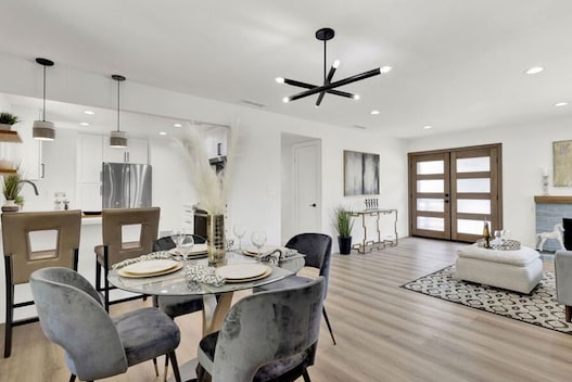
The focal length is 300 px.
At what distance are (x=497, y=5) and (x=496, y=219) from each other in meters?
5.25

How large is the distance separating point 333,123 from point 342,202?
155cm

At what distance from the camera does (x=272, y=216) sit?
467 cm

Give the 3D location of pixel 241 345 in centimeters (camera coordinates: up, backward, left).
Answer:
(-60, -119, 17)

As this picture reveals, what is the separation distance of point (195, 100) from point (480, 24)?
3.18m

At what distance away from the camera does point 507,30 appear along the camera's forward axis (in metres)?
2.30

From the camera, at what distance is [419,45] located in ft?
8.37

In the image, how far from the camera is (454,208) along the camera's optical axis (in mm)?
6631

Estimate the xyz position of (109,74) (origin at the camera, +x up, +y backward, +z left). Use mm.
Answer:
(1247, -3264, 1884)

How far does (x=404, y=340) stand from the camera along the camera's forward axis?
2401 mm

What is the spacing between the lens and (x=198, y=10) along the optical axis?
2.10 meters

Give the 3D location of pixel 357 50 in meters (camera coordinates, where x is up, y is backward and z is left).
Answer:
(1.25, -2.65, -0.64)

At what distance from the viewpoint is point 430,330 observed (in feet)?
8.38

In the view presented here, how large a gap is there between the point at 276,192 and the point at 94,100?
2.57 metres

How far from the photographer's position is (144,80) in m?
3.44

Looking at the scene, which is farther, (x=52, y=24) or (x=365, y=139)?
(x=365, y=139)

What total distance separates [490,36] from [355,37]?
109cm

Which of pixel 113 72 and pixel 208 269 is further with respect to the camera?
pixel 113 72

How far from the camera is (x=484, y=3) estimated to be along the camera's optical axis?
1.96 m

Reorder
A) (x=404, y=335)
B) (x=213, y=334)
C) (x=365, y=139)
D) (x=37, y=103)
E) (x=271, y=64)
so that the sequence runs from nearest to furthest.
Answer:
(x=213, y=334) < (x=404, y=335) < (x=271, y=64) < (x=37, y=103) < (x=365, y=139)

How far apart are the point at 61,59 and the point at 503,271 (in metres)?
5.12

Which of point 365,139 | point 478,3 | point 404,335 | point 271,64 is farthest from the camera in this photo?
point 365,139

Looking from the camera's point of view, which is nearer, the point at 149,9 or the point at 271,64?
the point at 149,9
